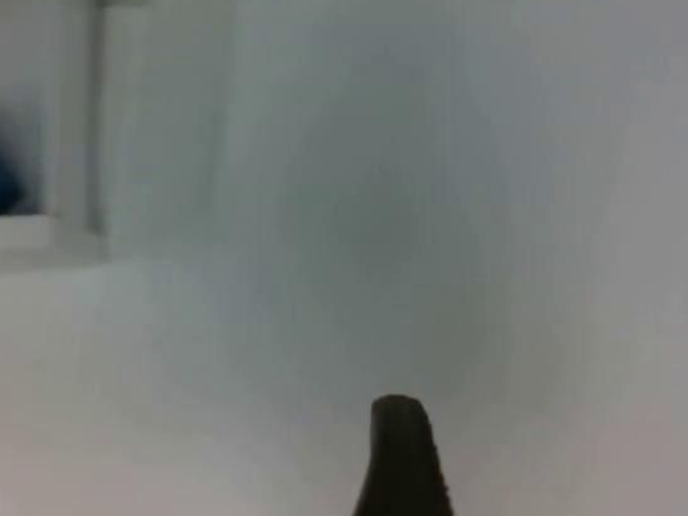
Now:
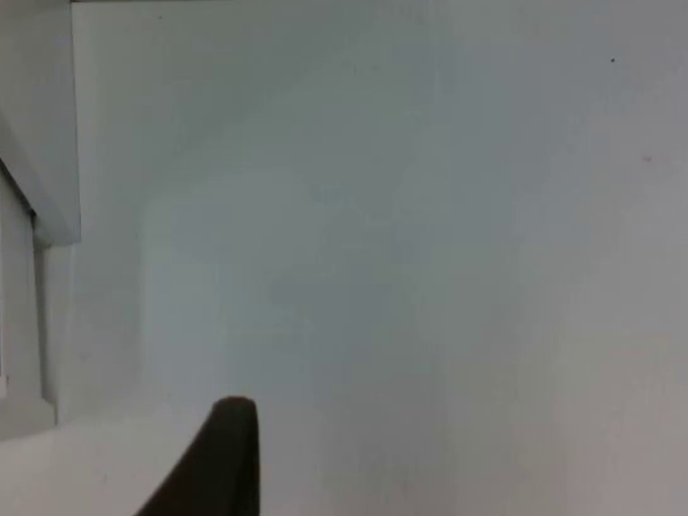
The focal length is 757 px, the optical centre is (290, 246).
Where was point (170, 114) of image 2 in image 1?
out of view
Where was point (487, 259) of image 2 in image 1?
[681, 116]
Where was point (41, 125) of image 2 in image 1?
out of view
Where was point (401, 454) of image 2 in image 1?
[531, 364]
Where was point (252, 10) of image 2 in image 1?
out of view
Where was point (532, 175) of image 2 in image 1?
out of view
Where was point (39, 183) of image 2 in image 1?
out of view
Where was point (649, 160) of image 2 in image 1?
out of view
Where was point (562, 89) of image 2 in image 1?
out of view
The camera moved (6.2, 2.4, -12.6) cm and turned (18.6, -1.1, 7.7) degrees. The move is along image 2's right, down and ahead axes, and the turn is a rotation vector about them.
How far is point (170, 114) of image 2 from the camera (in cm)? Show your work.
In image 1: out of view, so can't triangulate
Estimated depth ~ 56.8 cm
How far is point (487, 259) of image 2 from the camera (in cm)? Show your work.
In image 1: (681, 116)
Lens distortion: small
Corrected for the turn = (681, 116) rotated by (-18.6, 1.1, -7.7) degrees = (690, 311)
Disparity in x = 690 - 487 = 203 px
Pixels from centre = 690 - 290 = 400 px
Depth = (focal length * move right - pixels from centre * move ahead) / disparity = (757 * 6.2 - 400 * (-12.6)) / 203 = (4693.4 - (-5040)) / 203 = 9733.4 / 203 = 47.9 cm
